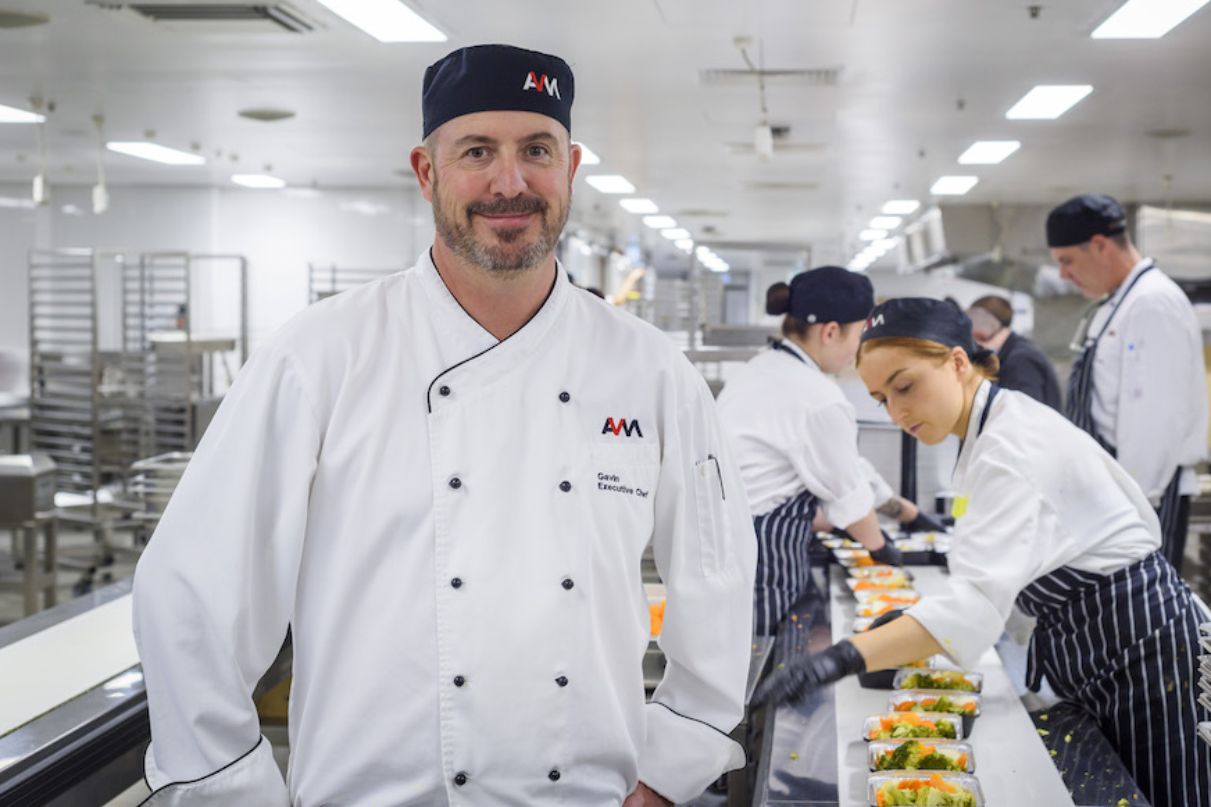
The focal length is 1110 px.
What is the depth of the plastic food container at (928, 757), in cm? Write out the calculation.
Edge pixels: (868, 755), (973, 756)
Actual size: about 17.0 cm
Size in the image = sqrt((973 - 868)^2 + (756 - 755)^2) = 105 px
Depth = focal length * actual size / size in the image = 1110 * 17.0 / 105 = 179.7 cm
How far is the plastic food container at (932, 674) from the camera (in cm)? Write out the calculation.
Edge pixels: (895, 673), (982, 677)
Actual size: about 17.1 cm
Size in the image = sqrt((982 - 895)^2 + (677 - 673)^2) = 87 px
Depth = focal length * actual size / size in the image = 1110 * 17.1 / 87 = 218.2 cm
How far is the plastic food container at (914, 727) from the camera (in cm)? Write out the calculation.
Edge pixels: (864, 726), (962, 726)
Actual size: about 17.0 cm
Size in the image = 962 - 864 = 98 px
Depth = focal length * actual size / size in the image = 1110 * 17.0 / 98 = 192.6 cm
